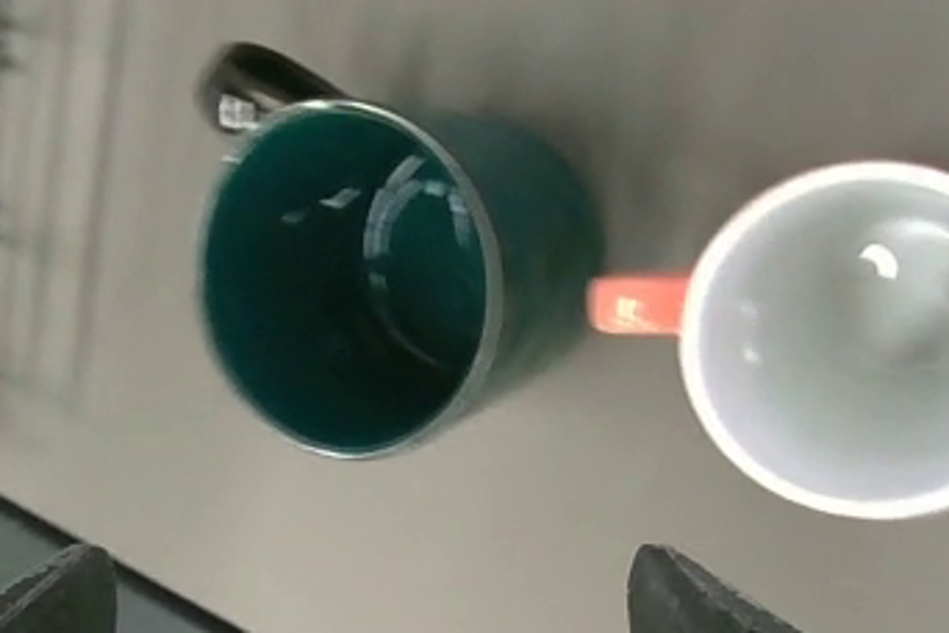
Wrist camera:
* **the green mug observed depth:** 33.9 cm
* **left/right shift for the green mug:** right 0.6 cm
